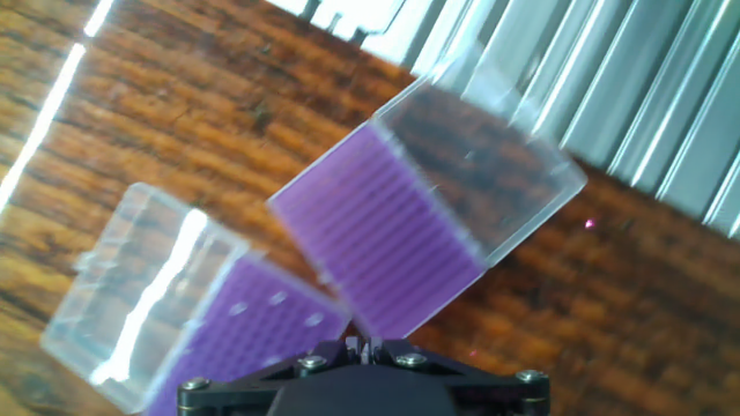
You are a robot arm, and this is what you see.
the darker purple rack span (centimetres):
17.4
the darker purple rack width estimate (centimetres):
12.0
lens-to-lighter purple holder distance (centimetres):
32.8
